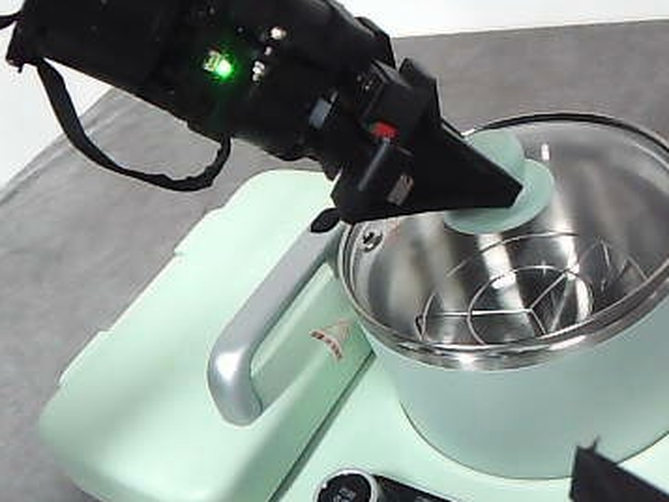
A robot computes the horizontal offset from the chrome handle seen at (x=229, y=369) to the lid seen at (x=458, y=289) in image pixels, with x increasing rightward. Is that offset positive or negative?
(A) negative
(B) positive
B
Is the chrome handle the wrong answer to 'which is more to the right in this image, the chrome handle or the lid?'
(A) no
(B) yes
B
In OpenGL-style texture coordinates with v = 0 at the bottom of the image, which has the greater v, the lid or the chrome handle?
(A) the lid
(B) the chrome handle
A
